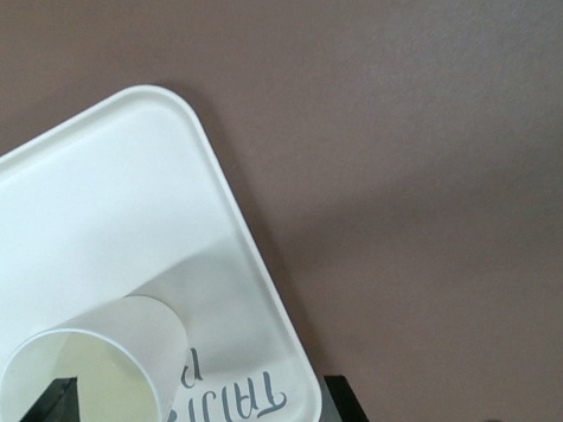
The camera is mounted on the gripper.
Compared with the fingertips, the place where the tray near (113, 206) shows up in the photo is higher.
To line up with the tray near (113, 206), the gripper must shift left.
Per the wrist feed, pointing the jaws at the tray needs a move up.
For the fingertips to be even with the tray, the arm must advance 10.7 centimetres.
